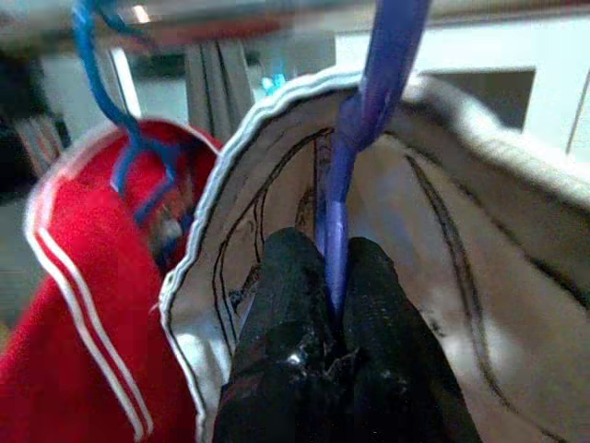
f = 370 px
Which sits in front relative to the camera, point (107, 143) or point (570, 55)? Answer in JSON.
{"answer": "point (107, 143)"}
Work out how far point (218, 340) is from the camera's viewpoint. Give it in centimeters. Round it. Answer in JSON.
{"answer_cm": 15}
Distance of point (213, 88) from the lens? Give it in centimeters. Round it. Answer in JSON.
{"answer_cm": 101}
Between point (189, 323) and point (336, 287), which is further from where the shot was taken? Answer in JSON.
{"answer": "point (189, 323)"}
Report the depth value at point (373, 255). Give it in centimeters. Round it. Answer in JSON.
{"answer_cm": 8}
